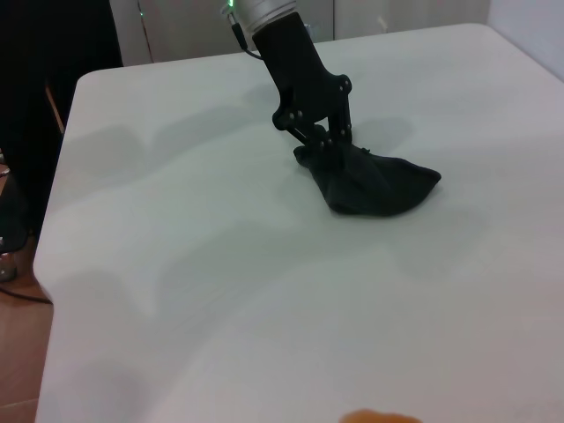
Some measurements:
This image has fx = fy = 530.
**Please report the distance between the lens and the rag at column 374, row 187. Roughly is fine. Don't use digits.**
Four hundred seventy-eight millimetres

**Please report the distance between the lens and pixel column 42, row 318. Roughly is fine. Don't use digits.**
One thousand three hundred seventy-nine millimetres

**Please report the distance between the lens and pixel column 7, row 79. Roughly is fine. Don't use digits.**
One thousand two hundred twenty-one millimetres

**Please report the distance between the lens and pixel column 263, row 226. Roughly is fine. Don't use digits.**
Four hundred seventy-four millimetres

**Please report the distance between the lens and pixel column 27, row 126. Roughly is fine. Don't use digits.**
One thousand three hundred eleven millimetres

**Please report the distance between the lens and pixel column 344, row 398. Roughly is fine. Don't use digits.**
Three hundred forty-seven millimetres

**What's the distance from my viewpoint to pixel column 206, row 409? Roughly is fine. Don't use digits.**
Three hundred forty-four millimetres

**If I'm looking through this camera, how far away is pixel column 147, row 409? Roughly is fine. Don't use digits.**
Three hundred forty-six millimetres

